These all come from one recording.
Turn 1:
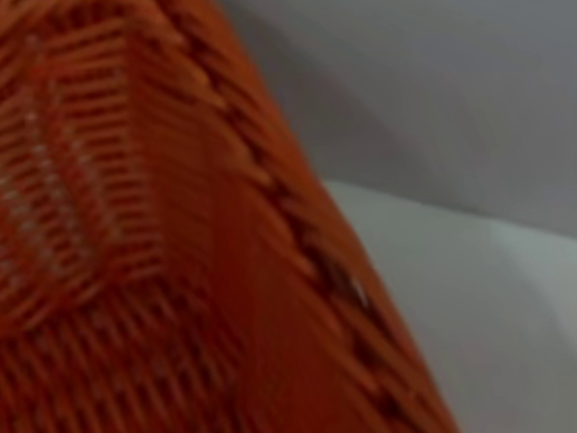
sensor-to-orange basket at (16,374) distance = 35 cm.
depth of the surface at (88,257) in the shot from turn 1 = 35 cm.
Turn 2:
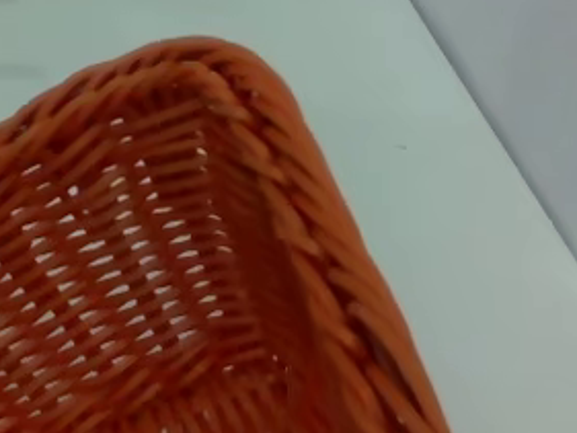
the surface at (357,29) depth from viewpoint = 64 cm.
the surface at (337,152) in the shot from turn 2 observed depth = 55 cm.
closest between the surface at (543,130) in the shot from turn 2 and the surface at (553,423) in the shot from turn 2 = The surface at (553,423) in the shot from turn 2.
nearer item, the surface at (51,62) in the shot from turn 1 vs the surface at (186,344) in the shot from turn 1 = The surface at (51,62) in the shot from turn 1.
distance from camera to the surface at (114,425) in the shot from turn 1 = 33 cm.
